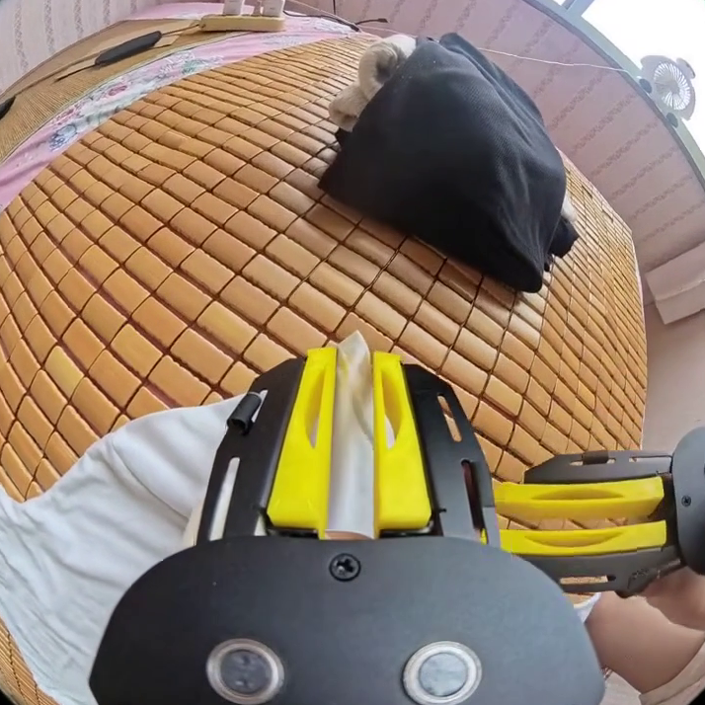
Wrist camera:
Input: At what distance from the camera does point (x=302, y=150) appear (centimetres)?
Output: Approximately 25.3 cm
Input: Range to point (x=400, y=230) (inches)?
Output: Approximately 9.9 in
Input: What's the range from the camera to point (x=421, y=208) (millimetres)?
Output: Approximately 223 mm
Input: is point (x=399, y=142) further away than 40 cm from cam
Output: No
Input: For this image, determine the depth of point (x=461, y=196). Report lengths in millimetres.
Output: Approximately 206 mm
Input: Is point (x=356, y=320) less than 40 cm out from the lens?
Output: Yes
